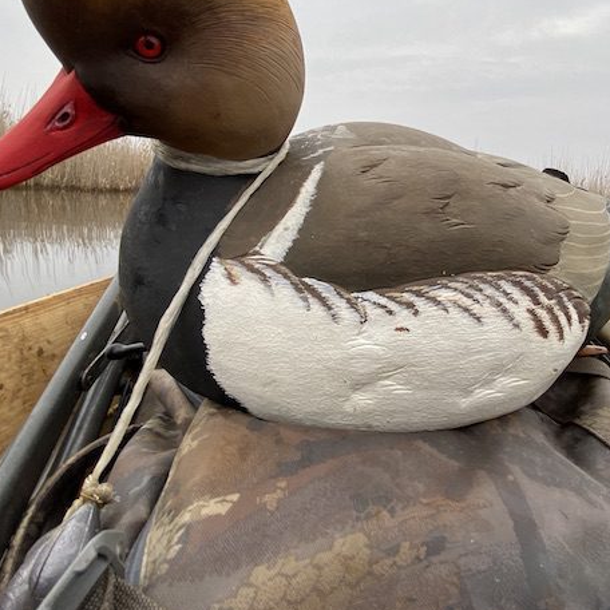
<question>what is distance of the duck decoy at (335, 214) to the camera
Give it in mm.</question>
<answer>I'd estimate 268mm.</answer>
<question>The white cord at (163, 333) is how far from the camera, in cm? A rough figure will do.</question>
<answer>Maybe 27cm.</answer>
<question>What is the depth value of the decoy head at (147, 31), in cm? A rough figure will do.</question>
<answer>It's roughly 25cm from the lens.</answer>
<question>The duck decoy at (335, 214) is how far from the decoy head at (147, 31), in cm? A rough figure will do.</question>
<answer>They're about 10cm apart.</answer>
